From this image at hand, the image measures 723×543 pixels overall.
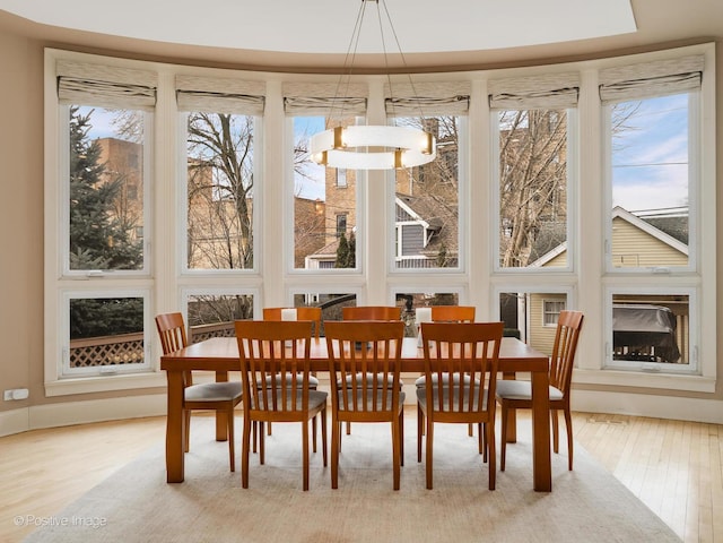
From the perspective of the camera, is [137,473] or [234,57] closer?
[137,473]

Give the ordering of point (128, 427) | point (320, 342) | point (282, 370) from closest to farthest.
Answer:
point (282, 370), point (320, 342), point (128, 427)

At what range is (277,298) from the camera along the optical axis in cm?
497

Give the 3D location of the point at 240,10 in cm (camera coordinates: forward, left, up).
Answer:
(401, 84, 180)

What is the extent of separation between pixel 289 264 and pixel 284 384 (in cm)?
224

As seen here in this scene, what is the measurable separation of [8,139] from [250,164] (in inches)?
70.6

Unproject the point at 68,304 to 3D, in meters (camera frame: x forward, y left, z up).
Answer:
(4.48, 2.27, -0.26)

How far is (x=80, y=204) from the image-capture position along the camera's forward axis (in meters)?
4.55

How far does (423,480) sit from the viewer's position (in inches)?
125

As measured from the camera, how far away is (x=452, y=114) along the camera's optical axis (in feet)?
16.5

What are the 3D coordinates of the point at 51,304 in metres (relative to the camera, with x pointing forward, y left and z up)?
(4.36, 2.33, -0.25)

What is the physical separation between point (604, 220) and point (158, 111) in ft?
12.4

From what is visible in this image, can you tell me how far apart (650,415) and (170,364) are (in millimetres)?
3671

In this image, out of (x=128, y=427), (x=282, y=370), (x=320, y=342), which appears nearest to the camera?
(x=282, y=370)

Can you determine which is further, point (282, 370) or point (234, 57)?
point (234, 57)

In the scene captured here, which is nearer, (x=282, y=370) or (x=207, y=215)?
(x=282, y=370)

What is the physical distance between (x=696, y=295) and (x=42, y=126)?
16.9 ft

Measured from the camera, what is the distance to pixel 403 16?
409 centimetres

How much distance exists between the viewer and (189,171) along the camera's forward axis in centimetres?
491

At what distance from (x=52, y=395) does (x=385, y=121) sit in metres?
3.45

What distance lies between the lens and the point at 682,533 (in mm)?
2523

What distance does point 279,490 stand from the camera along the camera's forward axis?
303 cm

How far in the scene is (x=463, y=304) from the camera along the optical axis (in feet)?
16.4
